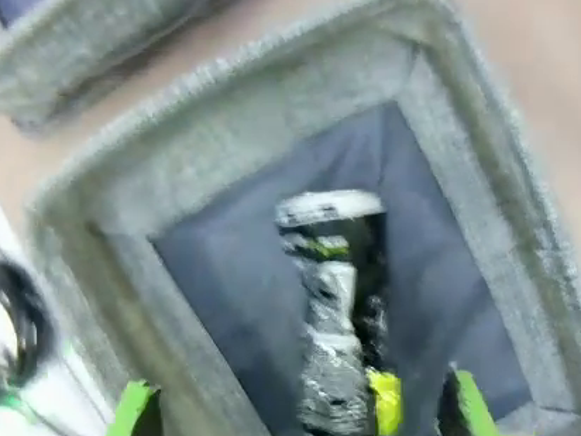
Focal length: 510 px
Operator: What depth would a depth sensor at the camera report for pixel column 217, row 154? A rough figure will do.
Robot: 11 inches
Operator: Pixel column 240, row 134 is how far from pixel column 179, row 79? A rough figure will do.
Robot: 2 inches
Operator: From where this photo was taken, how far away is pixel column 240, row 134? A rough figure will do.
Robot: 11 inches
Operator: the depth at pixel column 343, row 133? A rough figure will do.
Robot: 11 inches
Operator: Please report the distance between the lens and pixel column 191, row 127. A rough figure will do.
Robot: 11 inches
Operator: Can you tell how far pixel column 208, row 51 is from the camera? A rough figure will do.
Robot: 11 inches
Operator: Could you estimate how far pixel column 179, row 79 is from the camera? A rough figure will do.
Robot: 11 inches
